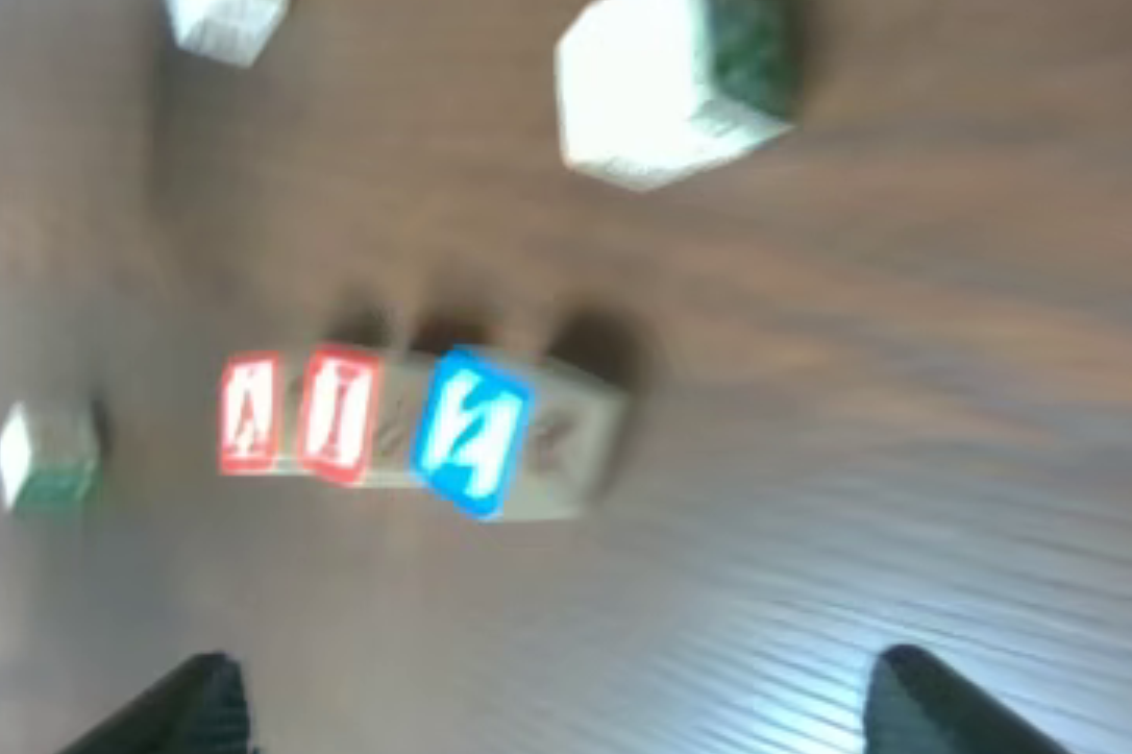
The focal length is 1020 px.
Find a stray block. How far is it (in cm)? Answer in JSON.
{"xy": [48, 445], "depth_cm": 41.2}
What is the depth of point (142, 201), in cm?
41.7
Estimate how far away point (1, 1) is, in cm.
56.9
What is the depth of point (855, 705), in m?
0.188
